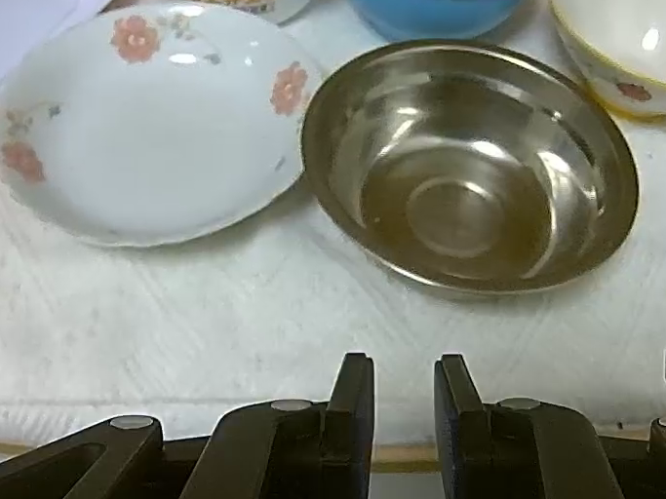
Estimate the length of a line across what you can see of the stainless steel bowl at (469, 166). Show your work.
Actual size: about 17.2 cm
Edge pixels: (305, 167), (635, 167)
Size in the image = 635 - 305 = 330 px
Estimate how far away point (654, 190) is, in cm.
43.7
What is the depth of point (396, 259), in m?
0.322
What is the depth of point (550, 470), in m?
0.083
